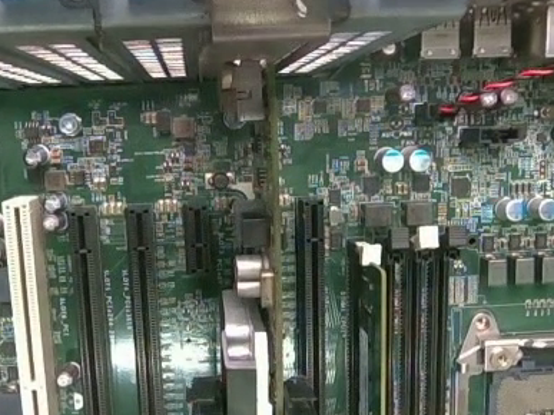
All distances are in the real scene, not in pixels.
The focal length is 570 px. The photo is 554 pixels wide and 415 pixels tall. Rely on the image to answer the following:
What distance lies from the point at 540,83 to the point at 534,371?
111 mm

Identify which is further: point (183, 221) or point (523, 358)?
point (523, 358)

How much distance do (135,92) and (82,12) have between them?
0.110m

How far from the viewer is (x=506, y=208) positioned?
217 mm

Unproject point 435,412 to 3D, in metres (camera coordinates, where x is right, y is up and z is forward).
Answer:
(0.062, -0.081, 0.229)

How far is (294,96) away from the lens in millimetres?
208

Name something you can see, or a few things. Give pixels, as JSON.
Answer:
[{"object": "gpu", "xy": [248, 358]}]

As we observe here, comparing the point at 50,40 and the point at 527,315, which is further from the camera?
the point at 527,315

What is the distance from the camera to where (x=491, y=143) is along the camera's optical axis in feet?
0.710

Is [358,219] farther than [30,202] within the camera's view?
Yes

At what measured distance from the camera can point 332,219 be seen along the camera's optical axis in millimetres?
214

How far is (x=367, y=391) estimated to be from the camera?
0.733ft

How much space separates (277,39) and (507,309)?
0.173m

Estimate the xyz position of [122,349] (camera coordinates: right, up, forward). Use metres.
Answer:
(-0.059, -0.054, 0.210)

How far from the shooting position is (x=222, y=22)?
0.095 m

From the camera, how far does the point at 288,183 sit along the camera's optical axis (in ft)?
0.693

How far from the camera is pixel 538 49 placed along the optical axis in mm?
192

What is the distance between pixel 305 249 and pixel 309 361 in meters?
0.044
